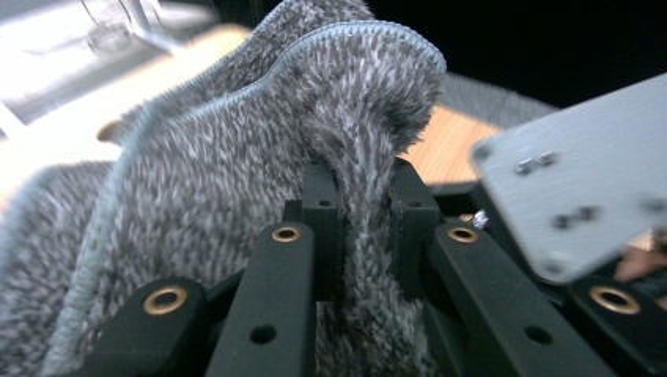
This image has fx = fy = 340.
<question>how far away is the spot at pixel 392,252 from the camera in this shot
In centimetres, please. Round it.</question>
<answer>The spot at pixel 392,252 sits about 9 centimetres away.</answer>
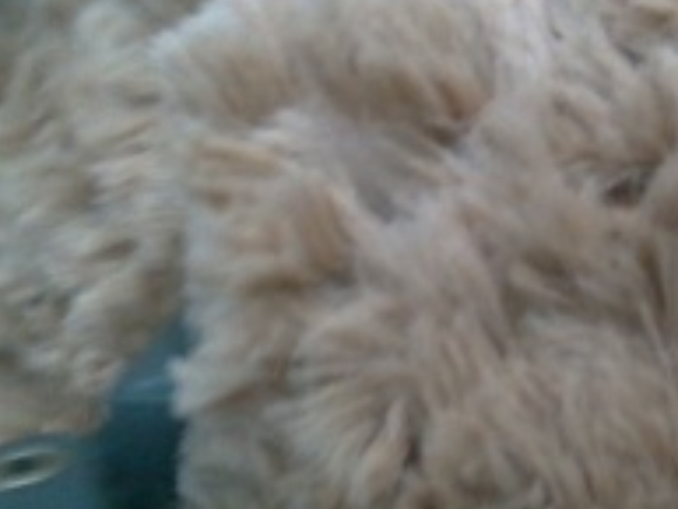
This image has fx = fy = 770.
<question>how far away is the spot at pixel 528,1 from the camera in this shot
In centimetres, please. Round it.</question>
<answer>The spot at pixel 528,1 sits about 7 centimetres away.</answer>
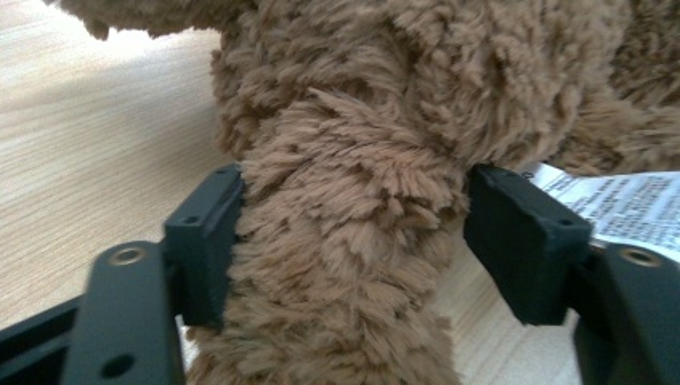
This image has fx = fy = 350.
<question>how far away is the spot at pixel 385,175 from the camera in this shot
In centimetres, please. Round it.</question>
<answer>The spot at pixel 385,175 sits about 8 centimetres away.</answer>
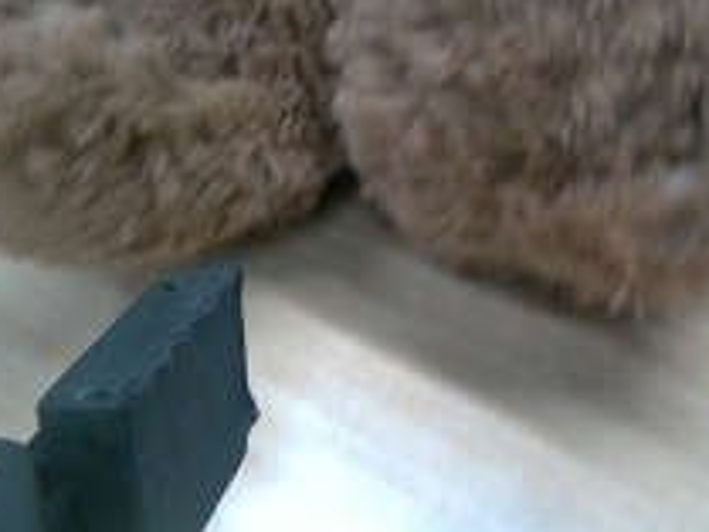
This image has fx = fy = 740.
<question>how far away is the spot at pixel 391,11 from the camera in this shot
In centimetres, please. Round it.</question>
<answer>The spot at pixel 391,11 sits about 17 centimetres away.</answer>
